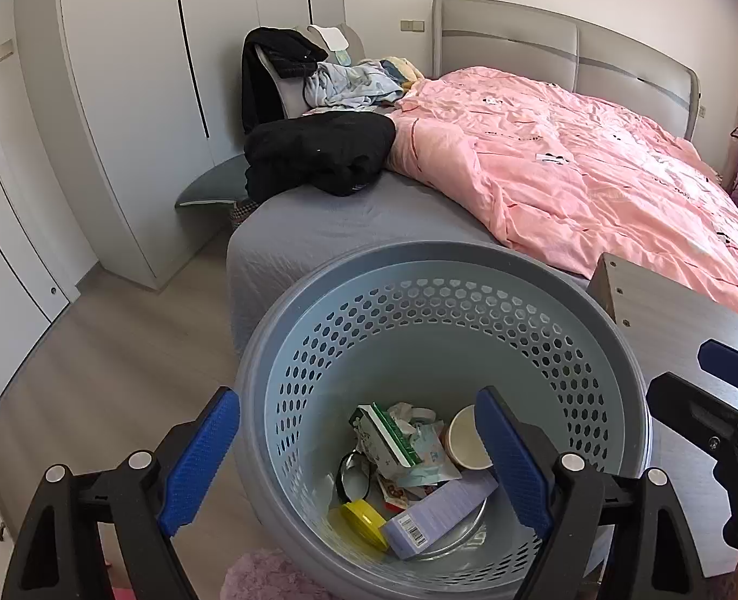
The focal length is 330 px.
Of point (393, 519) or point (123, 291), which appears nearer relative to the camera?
point (393, 519)

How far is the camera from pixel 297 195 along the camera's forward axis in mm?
672

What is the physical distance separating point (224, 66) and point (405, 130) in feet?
3.486

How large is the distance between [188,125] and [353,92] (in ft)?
2.359

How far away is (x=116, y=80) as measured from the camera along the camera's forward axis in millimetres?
688

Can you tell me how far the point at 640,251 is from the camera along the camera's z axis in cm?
43.3

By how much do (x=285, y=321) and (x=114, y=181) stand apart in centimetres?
113.5

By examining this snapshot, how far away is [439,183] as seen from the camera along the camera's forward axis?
0.601m

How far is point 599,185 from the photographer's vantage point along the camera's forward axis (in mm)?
588

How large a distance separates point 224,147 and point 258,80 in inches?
13.69

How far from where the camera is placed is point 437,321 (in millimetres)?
311

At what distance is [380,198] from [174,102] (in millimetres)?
1022

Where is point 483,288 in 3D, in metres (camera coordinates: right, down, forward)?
(0.098, -0.010, 0.276)

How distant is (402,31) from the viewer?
1.780m

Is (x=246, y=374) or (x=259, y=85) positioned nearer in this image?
(x=246, y=374)

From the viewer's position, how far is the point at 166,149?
1.022 m

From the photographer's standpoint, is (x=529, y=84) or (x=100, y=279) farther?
(x=529, y=84)

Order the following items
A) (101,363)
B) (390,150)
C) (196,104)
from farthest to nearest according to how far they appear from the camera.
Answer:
(196,104) > (101,363) > (390,150)

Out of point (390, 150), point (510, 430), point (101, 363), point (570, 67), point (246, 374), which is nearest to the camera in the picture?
point (510, 430)

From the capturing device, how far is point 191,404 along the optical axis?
0.853 m

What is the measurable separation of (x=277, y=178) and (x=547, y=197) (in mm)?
566

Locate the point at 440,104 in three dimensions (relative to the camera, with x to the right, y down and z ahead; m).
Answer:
(0.271, -0.727, 1.064)

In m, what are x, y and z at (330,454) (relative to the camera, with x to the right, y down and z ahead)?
(-0.040, 0.165, 0.328)
